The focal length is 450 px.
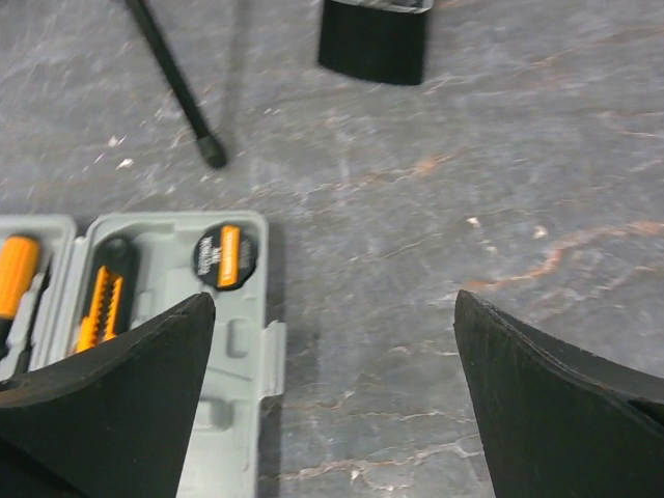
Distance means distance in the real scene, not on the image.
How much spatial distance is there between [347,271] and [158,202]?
150 millimetres

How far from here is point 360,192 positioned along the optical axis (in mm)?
333

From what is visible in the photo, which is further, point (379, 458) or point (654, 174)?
point (654, 174)

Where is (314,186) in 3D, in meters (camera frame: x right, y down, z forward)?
(-0.013, -0.047, 0.336)

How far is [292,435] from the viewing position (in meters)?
0.268

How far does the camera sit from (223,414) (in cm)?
26.2

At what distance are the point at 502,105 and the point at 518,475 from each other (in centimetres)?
32.7

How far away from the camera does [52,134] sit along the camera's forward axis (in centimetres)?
36.0

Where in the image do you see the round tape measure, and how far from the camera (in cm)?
(223, 255), 29.4 cm

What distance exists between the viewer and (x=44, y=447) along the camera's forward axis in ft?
0.211

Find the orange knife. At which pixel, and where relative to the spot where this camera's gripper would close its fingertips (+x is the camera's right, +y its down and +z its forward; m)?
(102, 296), offset (-0.145, 0.012, 0.133)

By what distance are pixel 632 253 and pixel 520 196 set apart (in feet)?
0.279

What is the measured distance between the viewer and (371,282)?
1.000ft

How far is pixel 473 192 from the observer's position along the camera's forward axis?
331 millimetres

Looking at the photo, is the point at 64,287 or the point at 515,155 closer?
the point at 64,287

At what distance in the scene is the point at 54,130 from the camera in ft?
1.186

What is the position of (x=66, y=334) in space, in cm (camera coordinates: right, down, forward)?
(-16.0, 5.2, 27.1)

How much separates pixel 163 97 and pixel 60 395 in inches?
13.88

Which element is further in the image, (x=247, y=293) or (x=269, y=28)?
(x=269, y=28)
